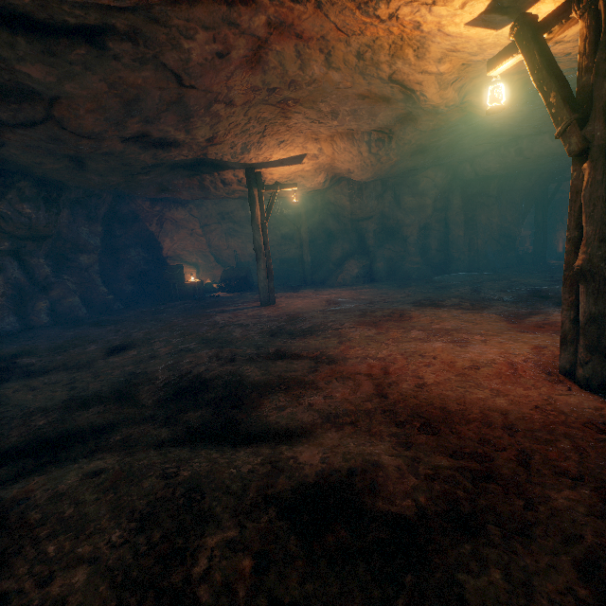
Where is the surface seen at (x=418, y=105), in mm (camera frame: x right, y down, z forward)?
(2730, -4686, 7191)

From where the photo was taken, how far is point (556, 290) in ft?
27.9

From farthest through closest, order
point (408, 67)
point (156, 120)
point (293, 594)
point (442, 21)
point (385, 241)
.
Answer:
point (385, 241), point (156, 120), point (408, 67), point (442, 21), point (293, 594)

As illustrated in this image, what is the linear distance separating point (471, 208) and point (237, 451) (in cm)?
1599

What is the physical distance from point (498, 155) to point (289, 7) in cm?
1160

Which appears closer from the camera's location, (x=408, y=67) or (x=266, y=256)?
(x=408, y=67)

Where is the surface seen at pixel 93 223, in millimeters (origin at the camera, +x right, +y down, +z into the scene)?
(-9323, -3515, 13469)

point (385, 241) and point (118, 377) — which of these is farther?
point (385, 241)

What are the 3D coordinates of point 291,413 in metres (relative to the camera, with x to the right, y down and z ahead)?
(-0.14, 1.28, 3.51)

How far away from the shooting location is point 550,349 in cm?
441

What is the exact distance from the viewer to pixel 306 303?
10070 millimetres

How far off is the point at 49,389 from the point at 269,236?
15354 millimetres

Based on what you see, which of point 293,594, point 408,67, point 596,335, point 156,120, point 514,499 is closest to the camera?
point 293,594

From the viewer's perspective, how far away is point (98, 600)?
5.27ft

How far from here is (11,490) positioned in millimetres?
2576

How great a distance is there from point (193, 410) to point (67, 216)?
39.9 ft

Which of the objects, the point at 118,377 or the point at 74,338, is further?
the point at 74,338

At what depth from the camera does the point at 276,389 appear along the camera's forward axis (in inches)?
166

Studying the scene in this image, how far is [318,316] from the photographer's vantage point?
8000 mm

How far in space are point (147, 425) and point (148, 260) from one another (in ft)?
50.7

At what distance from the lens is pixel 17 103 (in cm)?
520

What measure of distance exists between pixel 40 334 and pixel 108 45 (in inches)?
338

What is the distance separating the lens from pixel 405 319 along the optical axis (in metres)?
6.88
